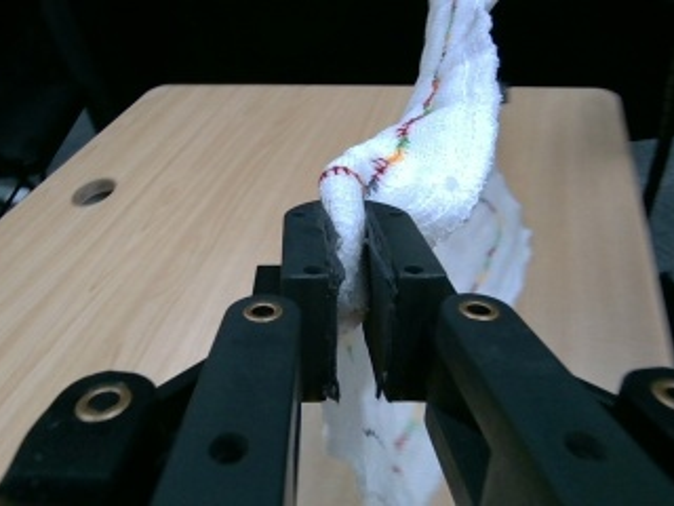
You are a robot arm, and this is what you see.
depth to pixel (x=670, y=199) (inches) ... 54.8
pixel (x=127, y=119) depth estimate (inches) ... 23.6
pixel (x=409, y=205) distance from viewpoint (inches) ... 5.7
camera-nearest of pixel (x=466, y=477) and pixel (x=127, y=117) ... pixel (x=466, y=477)
pixel (x=611, y=310) observed depth (inches) ... 12.1
pixel (x=529, y=228) z-depth (inches) ... 14.5
